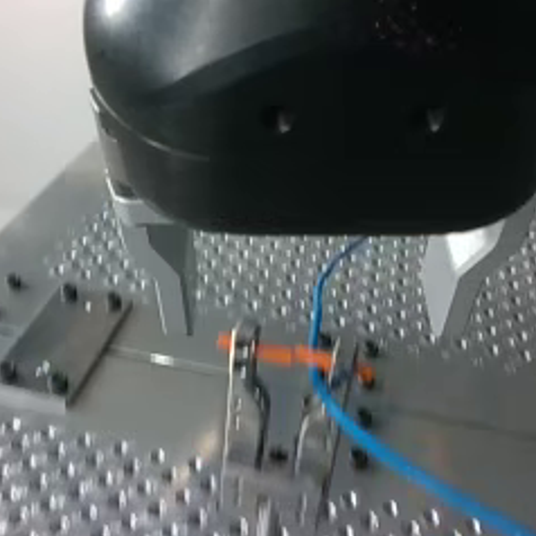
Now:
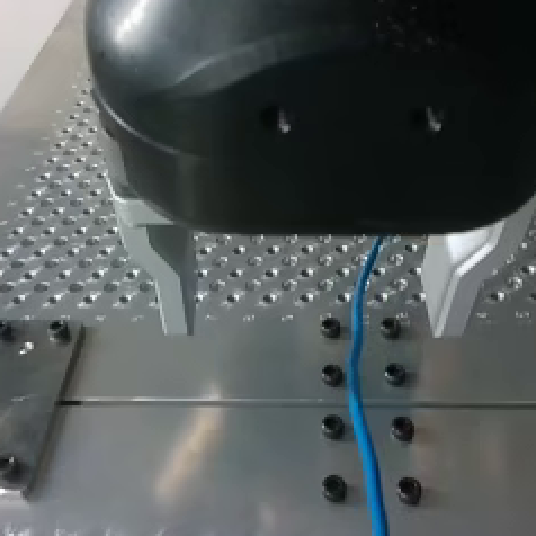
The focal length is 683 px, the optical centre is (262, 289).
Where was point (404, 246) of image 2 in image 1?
[396, 295]
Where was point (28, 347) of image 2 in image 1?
[86, 308]
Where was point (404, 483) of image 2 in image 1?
[355, 451]
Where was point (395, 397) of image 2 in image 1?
[363, 395]
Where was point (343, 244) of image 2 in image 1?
[348, 284]
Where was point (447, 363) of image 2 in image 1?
[409, 381]
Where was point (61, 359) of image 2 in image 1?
[110, 321]
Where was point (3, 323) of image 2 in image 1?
[71, 286]
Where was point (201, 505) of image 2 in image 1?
[198, 437]
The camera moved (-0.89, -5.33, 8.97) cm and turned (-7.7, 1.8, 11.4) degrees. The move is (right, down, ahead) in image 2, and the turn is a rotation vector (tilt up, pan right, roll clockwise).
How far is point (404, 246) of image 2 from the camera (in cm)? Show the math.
Match in image 1: (396, 295)
Lens distortion: small
With the camera's turn undone = (396, 295) rotated by (7.7, -1.8, -11.4) degrees = (365, 179)
Parallax in y = 179 − 246 = -67 px
Pixels from centre = 179 − 289 = -110 px
Depth = (focal length × move down − pixels from centre × move ahead) / parallax = (683 × (-5.33) − (-110) × 8.97) / (-67) = (-3640.39 − (-986.7)) / (-67) = -2653.69 / (-67) = 39.6 cm
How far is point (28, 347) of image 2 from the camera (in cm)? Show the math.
Match in image 1: (86, 308)
Lens distortion: small
With the camera's turn undone = (86, 308) rotated by (7.7, -1.8, -11.4) degrees = (61, 253)
Parallax in y = 253 − 347 = -94 px
Pixels from centre = 253 − 289 = -36 px
Depth = (focal length × move down − pixels from centre × move ahead) / parallax = (683 × (-5.33) − (-36) × 8.97) / (-94) = (-3640.39 − (-322.92)) / (-94) = -3317.47 / (-94) = 35.3 cm
